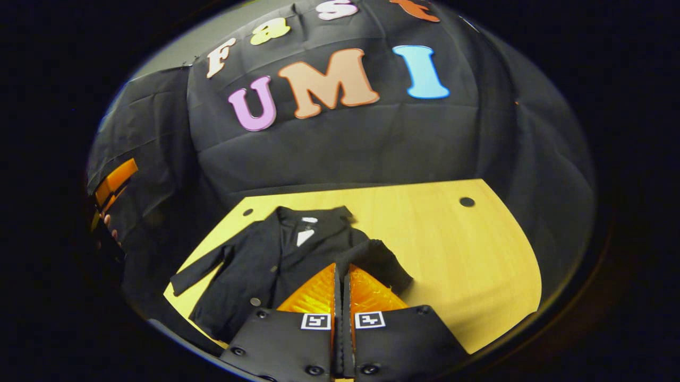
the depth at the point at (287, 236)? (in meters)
Estimated at 0.484 m.
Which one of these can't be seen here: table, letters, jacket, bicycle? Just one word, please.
Bicycle
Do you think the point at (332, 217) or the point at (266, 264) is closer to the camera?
the point at (266, 264)
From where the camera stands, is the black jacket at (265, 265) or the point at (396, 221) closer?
The black jacket at (265, 265) sits closer.
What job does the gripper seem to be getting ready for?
Handling or folding a jacket
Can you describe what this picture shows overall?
A fisheye view looks down at a light wooden table with a dark garment spread on it. Black fabric hangs behind the table, decorated with colourful letters, and a gripper with orange fingers and black-and-white square markers reaches in from the bottom.
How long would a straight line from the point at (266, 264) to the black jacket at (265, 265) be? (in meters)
Just about 0.002 m.
